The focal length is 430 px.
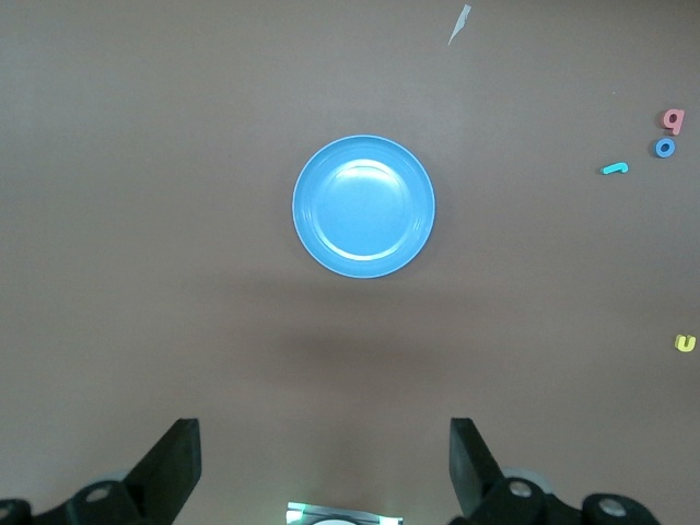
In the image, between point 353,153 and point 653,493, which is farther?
point 653,493

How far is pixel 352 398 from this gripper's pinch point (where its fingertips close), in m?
0.52

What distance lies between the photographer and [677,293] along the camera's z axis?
2.020 feet

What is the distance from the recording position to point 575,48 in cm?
56.2

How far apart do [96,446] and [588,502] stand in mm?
815

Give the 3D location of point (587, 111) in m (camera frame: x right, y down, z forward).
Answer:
(0.321, -0.214, 0.576)

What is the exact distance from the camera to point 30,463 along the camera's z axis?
71.6 centimetres

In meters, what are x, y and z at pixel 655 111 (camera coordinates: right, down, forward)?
(0.411, -0.213, 0.572)

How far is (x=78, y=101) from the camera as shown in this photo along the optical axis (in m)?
0.60

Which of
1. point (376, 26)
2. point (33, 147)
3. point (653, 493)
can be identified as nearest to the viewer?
point (376, 26)

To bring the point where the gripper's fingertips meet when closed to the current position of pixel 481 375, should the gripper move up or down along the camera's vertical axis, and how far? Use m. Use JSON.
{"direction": "down", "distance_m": 0.105}

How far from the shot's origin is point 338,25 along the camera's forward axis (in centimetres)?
57.1

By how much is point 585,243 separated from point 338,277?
1.187 feet

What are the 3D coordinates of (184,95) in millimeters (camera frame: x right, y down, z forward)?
(-239, -243, 596)

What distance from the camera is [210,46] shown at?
1.912 ft

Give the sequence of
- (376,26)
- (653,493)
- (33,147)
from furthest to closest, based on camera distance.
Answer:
(653,493) → (33,147) → (376,26)

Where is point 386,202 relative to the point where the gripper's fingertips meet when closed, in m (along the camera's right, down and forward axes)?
(0.057, -0.153, 0.436)

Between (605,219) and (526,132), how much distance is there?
6.65 inches

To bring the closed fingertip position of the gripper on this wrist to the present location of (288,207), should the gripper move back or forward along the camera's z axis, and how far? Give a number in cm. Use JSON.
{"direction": "forward", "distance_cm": 45.3}

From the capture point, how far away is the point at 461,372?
65.1 centimetres

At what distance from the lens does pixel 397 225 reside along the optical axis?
0.60 metres

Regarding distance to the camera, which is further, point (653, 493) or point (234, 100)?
point (653, 493)

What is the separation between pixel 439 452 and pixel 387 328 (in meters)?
0.22

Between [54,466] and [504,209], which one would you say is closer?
[504,209]

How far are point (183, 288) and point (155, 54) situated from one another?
1.103ft

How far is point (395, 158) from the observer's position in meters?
0.58

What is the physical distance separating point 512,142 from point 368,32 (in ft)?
0.82
